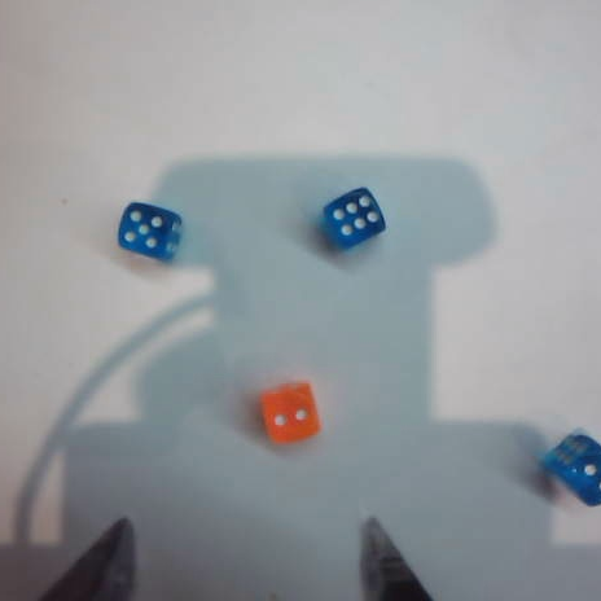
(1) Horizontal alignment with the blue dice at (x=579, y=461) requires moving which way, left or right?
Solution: Should be right.
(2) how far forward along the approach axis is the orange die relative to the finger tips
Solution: Around 3.8 cm forward.
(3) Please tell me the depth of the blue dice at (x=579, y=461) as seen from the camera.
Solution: It's roughly 13.4 cm from the lens.
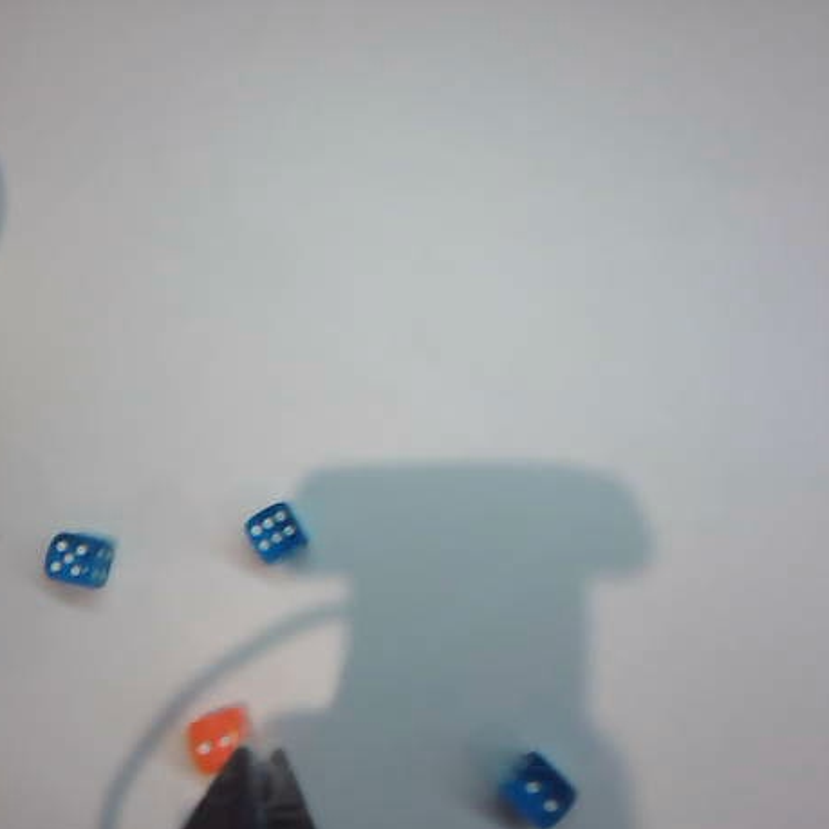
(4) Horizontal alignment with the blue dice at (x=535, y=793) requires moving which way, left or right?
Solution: Should be right.
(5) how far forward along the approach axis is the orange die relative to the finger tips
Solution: Around 5.8 cm forward.
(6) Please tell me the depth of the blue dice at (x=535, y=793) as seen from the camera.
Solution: It's roughly 17.2 cm from the lens.
